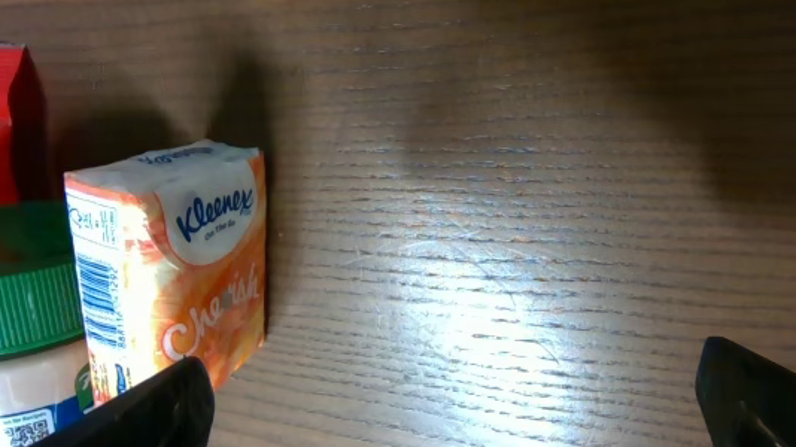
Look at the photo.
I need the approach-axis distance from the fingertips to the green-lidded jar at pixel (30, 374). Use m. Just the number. 0.029
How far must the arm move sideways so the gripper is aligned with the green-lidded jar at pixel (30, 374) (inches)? left 4.4
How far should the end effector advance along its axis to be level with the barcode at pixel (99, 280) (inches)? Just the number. 1.1
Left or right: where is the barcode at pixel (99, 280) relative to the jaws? left
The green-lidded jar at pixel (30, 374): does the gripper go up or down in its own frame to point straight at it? down
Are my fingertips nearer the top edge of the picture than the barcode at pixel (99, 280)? no
